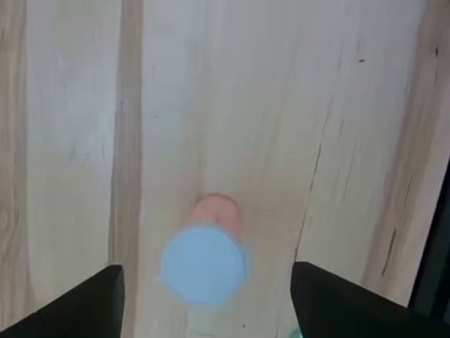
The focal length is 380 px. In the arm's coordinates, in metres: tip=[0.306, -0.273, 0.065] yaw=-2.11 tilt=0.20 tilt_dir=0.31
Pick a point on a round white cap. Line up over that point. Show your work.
Round white cap: pixel (203, 260)
Where the gripper would land: (206, 272)
Gap right in the image: about 0.000 m
Gap up in the image: about 0.004 m
Image right, in the arm's axes = (cos(yaw), sin(yaw)) = (cos(-2.11), sin(-2.11)) = (-0.513, -0.858)
Image up, in the arm's axes = (-sin(yaw), cos(yaw)) = (0.858, -0.513)
Move = gap right * image right + gap up * image up = 0.000 * (-0.513, -0.858) + 0.004 * (0.858, -0.513) = (0.003, -0.002) m
Target = tip + move = (0.306, -0.273) + (0.003, -0.002) = (0.309, -0.275) m
Length of the move = sqrt(0.003^2 + (-0.002)^2) = 0.004 m
Lined up before the move (within 0.02 m)? 0.004 < 0.02, so yes
